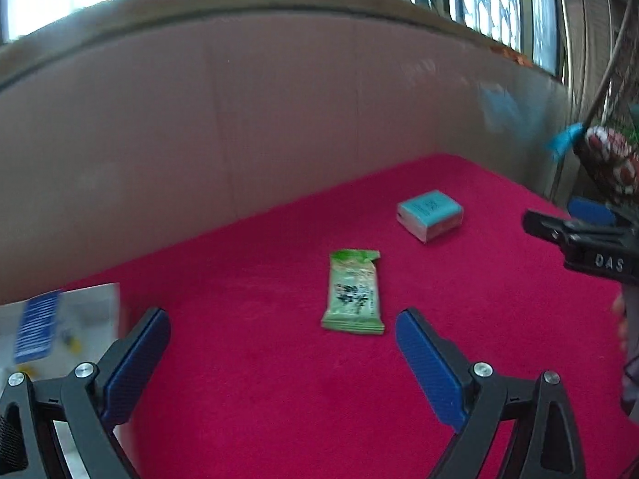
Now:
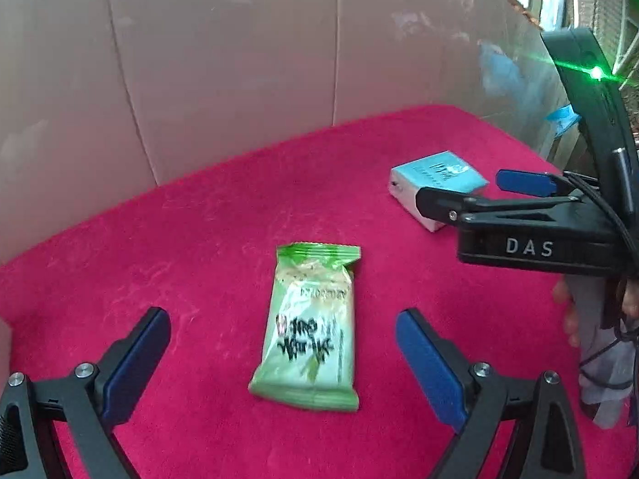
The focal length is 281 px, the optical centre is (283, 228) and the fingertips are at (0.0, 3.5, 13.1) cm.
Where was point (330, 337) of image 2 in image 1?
[365, 294]
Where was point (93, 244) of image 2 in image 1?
[199, 253]
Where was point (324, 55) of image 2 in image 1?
[352, 124]
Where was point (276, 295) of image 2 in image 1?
[332, 276]
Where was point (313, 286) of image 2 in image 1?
[353, 272]
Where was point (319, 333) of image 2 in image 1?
[359, 292]
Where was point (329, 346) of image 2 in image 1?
[365, 298]
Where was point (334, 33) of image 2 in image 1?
[359, 107]
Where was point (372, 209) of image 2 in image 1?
[386, 231]
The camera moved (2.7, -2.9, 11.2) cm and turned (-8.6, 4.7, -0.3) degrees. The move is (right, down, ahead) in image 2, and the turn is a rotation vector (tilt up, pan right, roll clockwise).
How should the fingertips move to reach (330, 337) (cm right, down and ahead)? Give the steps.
Match in image 1: (365, 294)
Lens distortion: small
With the camera's turn undone = (365, 294) rotated by (8.6, -4.7, 0.3) degrees = (339, 250)
Shift in y = 250 − 337 = -87 px
Pixels from centre = 250 − 228 = 22 px
Depth = (focal length × move down − pixels from centre × move ahead) / shift = (281 × (-2.9) − 22 × 11.2) / (-87) = (-814.9 − 246.4) / (-87) = -1061.3 / (-87) = 12.2 cm
Right of the camera ≈ 2.1 cm
Down from the camera ≈ 5.0 cm
Offset = (right, down, depth) − fingertips = (2.1, 5.0, 12.2) − (0.0, 3.5, 13.1) = (2.1, 1.5, -0.9) cm
If I closed now, would that point be between the fingertips? maybe
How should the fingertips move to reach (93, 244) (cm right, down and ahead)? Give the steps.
Match in image 1: (199, 253)
Lens distortion: too large to triangulate
Depth by eye ≈ 17.5 cm
Right of the camera ≈ -14.2 cm
Down from the camera ≈ 1.2 cm
Offset = (right, down, depth) − fingertips = (-14.2, 1.2, 17.5) − (0.0, 3.5, 13.1) = (-14.2, -2.3, 4.4) cm
If I closed now, would that point be between the fingertips? no
